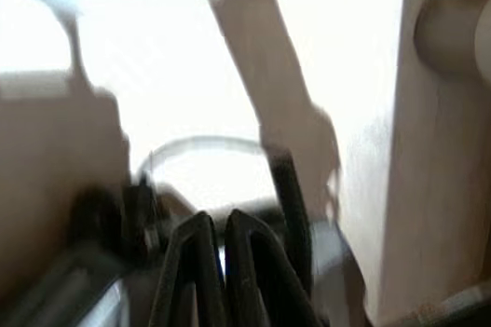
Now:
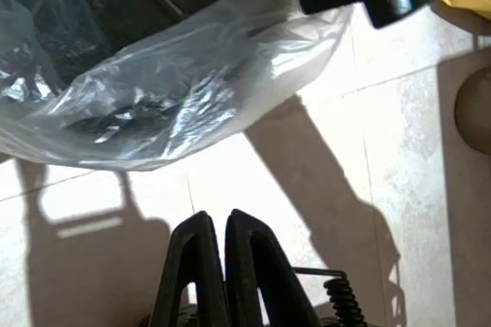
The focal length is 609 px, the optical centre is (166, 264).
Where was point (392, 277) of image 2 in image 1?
[331, 185]
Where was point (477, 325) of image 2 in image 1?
[401, 245]
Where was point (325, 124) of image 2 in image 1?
[288, 16]
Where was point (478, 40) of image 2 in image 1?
out of view
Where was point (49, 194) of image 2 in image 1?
out of view
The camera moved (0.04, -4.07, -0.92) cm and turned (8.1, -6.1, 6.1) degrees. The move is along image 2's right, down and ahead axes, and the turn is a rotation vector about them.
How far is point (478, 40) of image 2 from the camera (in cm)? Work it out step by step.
Same point in image 1: out of view, so can't triangulate
Depth ≈ 95.5 cm
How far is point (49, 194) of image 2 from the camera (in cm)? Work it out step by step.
Same point in image 1: out of view, so can't triangulate
Depth ≈ 61.8 cm
